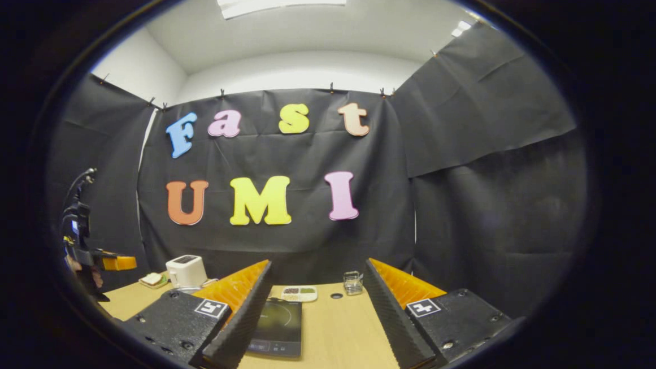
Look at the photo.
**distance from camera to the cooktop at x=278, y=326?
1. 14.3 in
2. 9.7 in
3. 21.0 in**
1.

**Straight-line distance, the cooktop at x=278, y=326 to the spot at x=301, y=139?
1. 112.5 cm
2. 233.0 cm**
1.

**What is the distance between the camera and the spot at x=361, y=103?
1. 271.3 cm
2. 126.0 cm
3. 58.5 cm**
2.

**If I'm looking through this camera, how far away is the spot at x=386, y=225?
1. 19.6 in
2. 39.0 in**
2.

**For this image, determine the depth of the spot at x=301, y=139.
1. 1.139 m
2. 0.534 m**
1.

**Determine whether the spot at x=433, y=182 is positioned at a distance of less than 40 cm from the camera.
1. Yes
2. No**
2.

